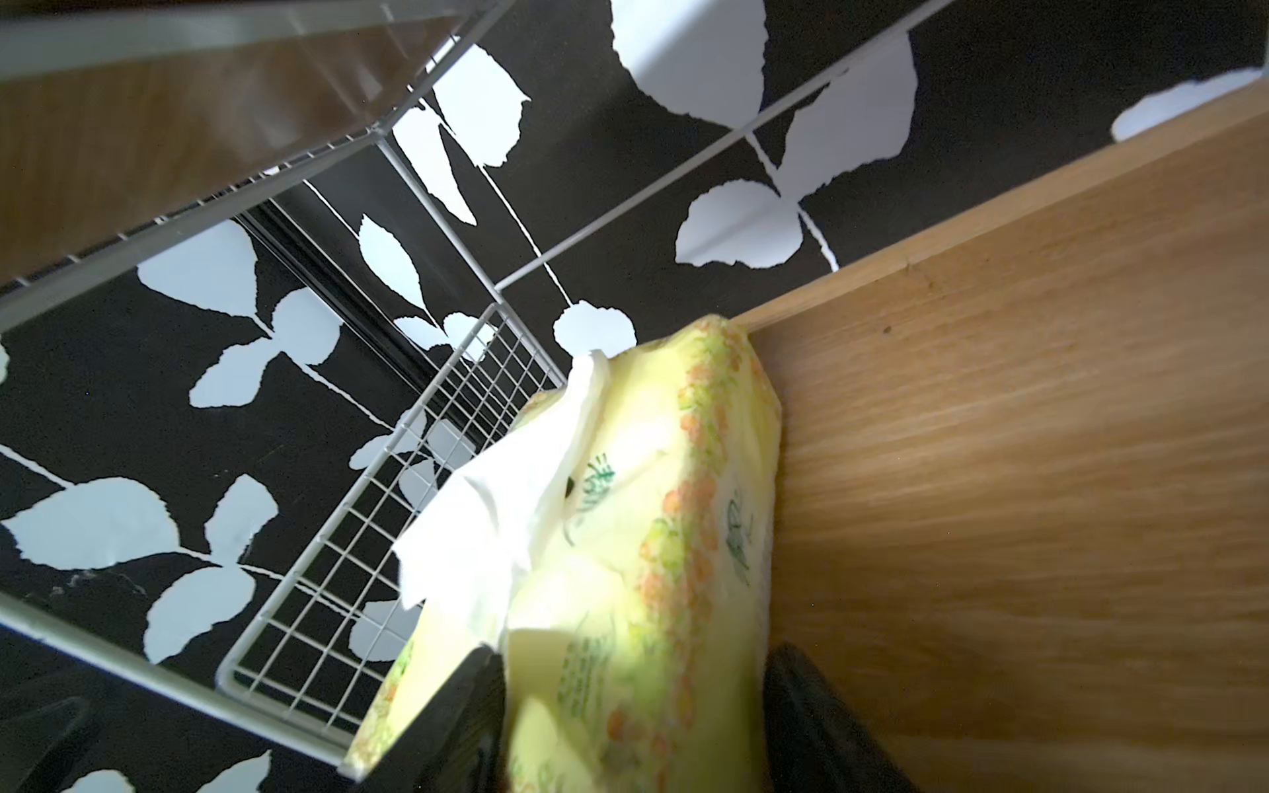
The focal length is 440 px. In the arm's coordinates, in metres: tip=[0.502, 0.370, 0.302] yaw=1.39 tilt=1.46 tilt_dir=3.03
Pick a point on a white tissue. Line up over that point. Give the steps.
White tissue: at (469, 549)
Spot straight below the gripper: (630, 661)
Offset right in the image ≈ -0.038 m
Offset up in the image ≈ 0.028 m
Image right, in the arm's axes = (cos(yaw), sin(yaw)) = (cos(1.39), sin(1.39)) = (0.180, 0.984)
Image up, in the arm's axes = (-sin(yaw), cos(yaw)) = (-0.984, 0.180)
Move = offset right × image right + offset up × image up = -0.038 × (0.180, 0.984) + 0.028 × (-0.984, 0.180) = (-0.034, -0.032) m
Goal = tip + move = (0.502, 0.370) + (-0.034, -0.032) = (0.468, 0.338) m
Distance to move = √((-0.034)² + (-0.032)²) = 0.047 m
Lined up to begin with (within 0.02 m)? 0.047 ≥ 0.02, so no
